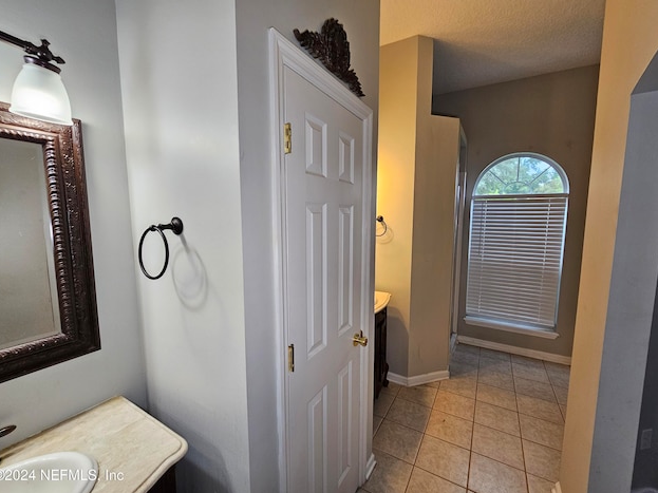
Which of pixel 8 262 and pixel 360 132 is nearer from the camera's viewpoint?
pixel 8 262

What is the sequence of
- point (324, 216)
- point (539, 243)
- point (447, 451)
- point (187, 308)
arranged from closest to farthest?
point (187, 308) → point (324, 216) → point (447, 451) → point (539, 243)

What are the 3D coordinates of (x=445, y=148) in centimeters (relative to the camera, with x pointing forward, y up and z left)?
(250, 88, -104)

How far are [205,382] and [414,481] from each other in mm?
1521

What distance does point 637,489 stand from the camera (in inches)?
61.4

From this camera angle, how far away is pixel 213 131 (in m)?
0.80

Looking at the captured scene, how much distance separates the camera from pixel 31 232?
34.6 inches

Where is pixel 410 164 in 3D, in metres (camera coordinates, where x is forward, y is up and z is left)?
(2.43, 0.72, -0.70)

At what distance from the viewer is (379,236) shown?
266cm

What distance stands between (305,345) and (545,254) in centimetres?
308

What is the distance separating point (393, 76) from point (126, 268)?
8.01ft

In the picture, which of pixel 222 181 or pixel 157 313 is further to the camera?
pixel 157 313

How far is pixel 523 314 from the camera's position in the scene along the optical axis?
3143 millimetres

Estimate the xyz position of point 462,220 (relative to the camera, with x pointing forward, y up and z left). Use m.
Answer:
(3.30, 0.31, -1.56)

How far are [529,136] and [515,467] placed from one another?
296 centimetres

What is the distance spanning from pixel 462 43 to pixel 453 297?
2550 millimetres

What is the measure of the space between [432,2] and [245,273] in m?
2.29

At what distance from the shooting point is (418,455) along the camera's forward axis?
1.88m

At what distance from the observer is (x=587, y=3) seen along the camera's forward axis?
74.4 inches

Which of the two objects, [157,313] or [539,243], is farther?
[539,243]

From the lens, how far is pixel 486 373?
2.86 m

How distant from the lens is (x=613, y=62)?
1178 millimetres

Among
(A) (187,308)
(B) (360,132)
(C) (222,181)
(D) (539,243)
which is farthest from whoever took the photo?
(D) (539,243)
